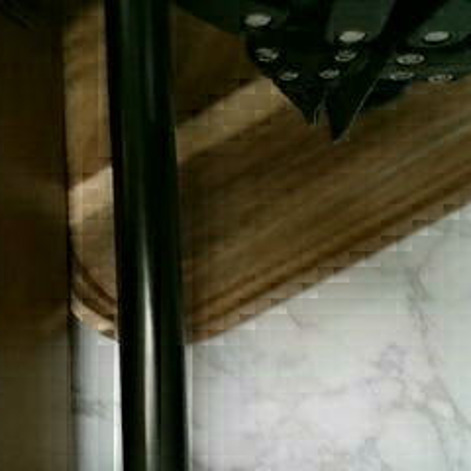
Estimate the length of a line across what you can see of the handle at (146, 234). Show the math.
True span ≈ 2.0 cm
Endpoints: (116, 236), (176, 234)
Span in the image = √((176 - 116)² + (236 - 234)²) = 60 px
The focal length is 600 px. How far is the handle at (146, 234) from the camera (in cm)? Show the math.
Distance from the camera = focal length × true span / span in the image = 600 × 2.0 / 60 = 20.0 cm
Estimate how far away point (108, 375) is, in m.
0.276
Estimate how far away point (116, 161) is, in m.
0.200
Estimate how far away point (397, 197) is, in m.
0.253
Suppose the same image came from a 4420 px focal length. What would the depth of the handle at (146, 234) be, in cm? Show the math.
Distance from the camera = focal length × true span / span in the image = 4420 × 2.0 / 60 = 147.3 cm
